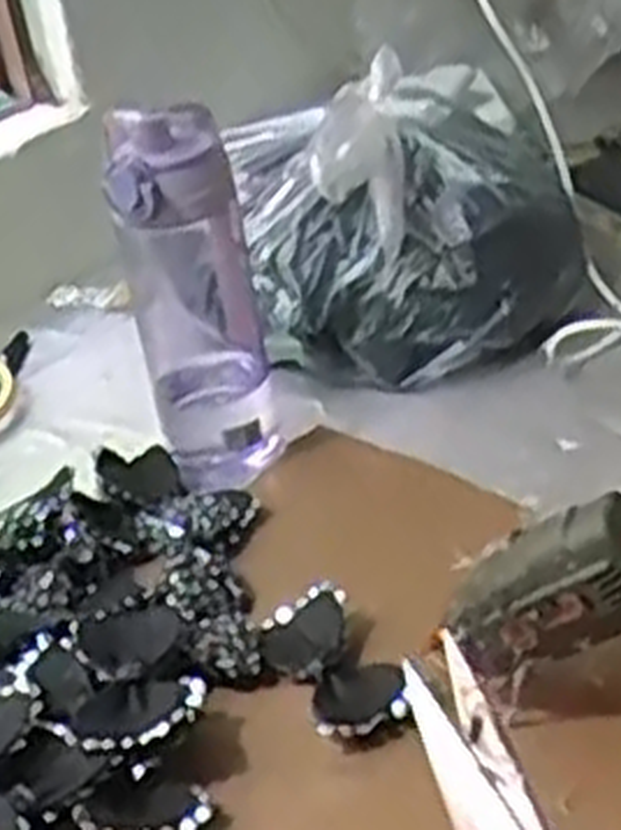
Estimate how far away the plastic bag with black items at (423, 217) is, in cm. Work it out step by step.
Opposite edges: (265, 347), (567, 196)
Real size ≈ 22.5 cm
Apparent size = √((567 - 265)² + (347 - 196)²) = 338 px
Focal length ≈ 1360 px
Depth = focal length × real size / apparent size = 1360 × 22.5 / 338 = 90.5 cm
